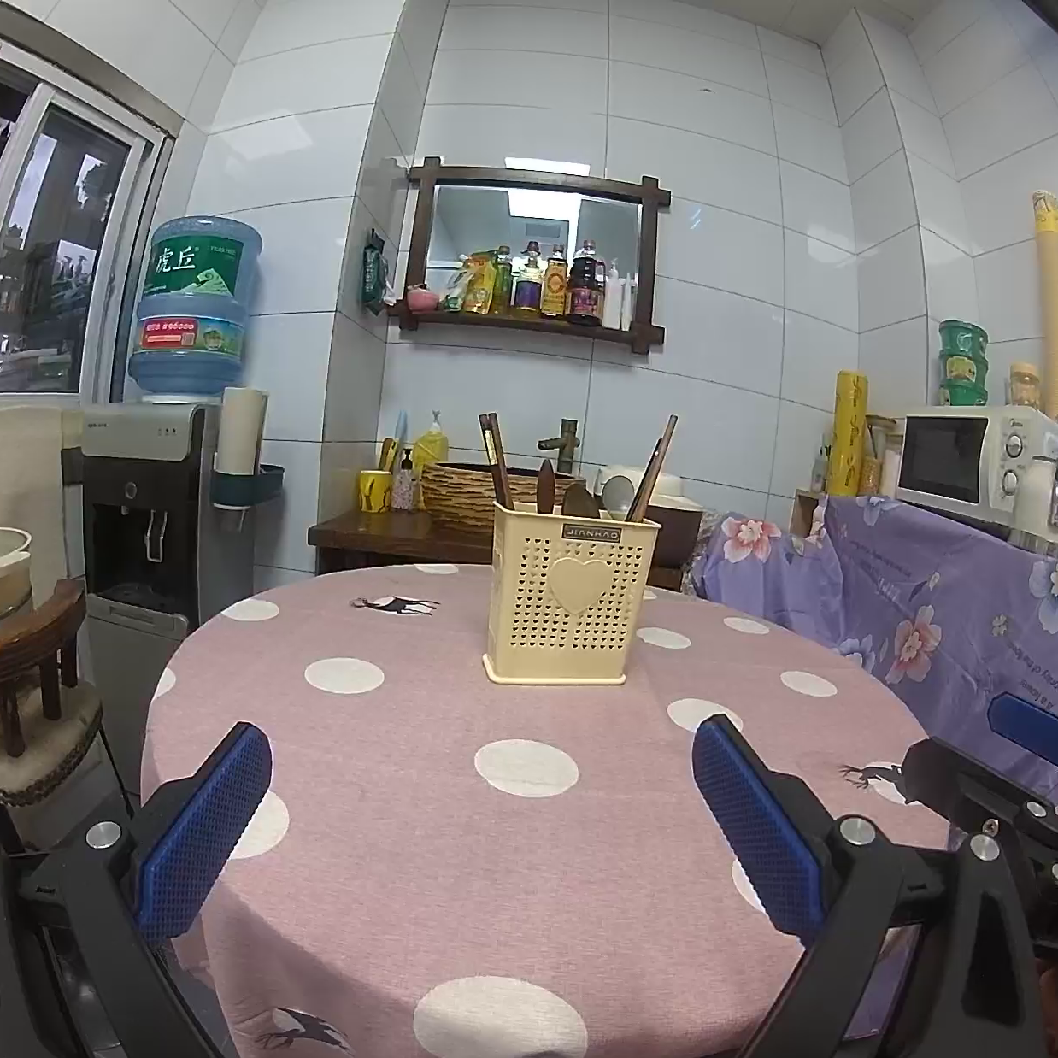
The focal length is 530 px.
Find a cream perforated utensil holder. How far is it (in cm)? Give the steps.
Position in the image: (568, 580)
Edge pixels: (491, 592), (641, 603)
Size in the image = √((641 − 491)² + (603 − 592)²) = 150 px
Actual size ≈ 13.7 cm
Distance from the camera = focal length × actual size ÷ size in the image = 530 × 13.7 ÷ 150 = 48.4 cm
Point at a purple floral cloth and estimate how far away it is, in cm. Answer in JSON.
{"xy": [891, 576], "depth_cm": 88.9}
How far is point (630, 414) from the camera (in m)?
1.399
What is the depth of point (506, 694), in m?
0.442
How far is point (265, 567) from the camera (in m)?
1.176
